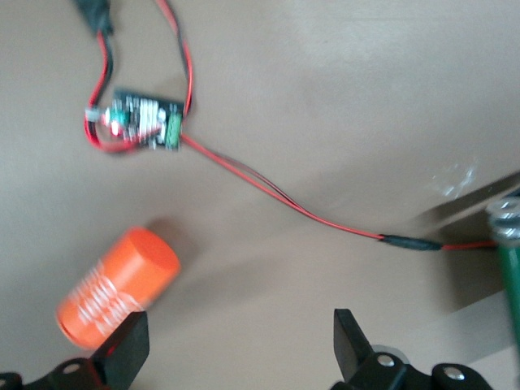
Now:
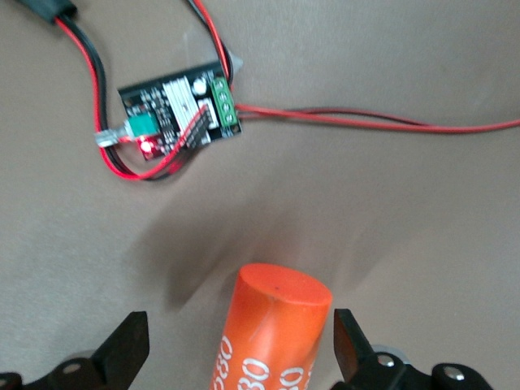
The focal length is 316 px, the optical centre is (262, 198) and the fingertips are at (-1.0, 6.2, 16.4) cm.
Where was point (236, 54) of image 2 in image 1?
[197, 101]
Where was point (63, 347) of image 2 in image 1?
out of view
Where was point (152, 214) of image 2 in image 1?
[100, 171]
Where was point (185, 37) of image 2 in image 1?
[170, 76]
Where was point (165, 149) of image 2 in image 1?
[126, 139]
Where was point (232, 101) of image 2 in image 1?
[179, 131]
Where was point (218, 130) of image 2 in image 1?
[164, 144]
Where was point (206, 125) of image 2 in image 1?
[156, 138]
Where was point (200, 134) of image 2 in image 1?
[150, 141]
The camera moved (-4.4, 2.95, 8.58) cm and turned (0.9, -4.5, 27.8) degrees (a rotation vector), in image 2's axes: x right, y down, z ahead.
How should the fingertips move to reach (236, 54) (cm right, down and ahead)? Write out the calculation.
In image 1: (197, 101)
Lens distortion: small
Without the rotation = (197, 101) rotated by (-0.9, 4.5, -27.8) degrees = (186, 143)
Parallax in y = 143 − 54 = 89 px
Pixels from centre = 143 − 198 = -55 px
Depth = (focal length × move down − pixels from centre × move ahead) ÷ parallax = (316 × 2.95 − (-55) × 8.58) ÷ 89 = (932.2 − (-471.9)) ÷ 89 = 1404.1 ÷ 89 = 15.8 cm
Right of the camera = (x − centre x) × depth ÷ focal length = (236 − 262) × 15.8 ÷ 316 = -1.3 cm
Down from the camera = (y − centre y) × depth ÷ focal length = (54 − 198) × 15.8 ÷ 316 = -7.2 cm
Offset = (right, down, depth) − fingertips = (-1.3, -7.2, 15.8) − (-1.0, 6.2, 16.4) = (-0.3, -13.4, -0.6) cm
Between the fingers? no
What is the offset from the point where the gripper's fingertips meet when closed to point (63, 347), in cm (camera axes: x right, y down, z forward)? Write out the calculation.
In image 1: out of view, so can't triangulate
Depth ≈ 15.9 cm
Right of the camera = (x − centre x) × depth ÷ focal length = (63 − 262) × 15.9 ÷ 316 = -10.0 cm
Down from the camera = (y − centre y) × depth ÷ focal length = (347 − 198) × 15.9 ÷ 316 = 7.5 cm
Offset = (right, down, depth) − fingertips = (-10.0, 7.5, 15.9) − (-1.0, 6.2, 16.4) = (-9.0, 1.3, -0.5) cm
Between the fingers? no
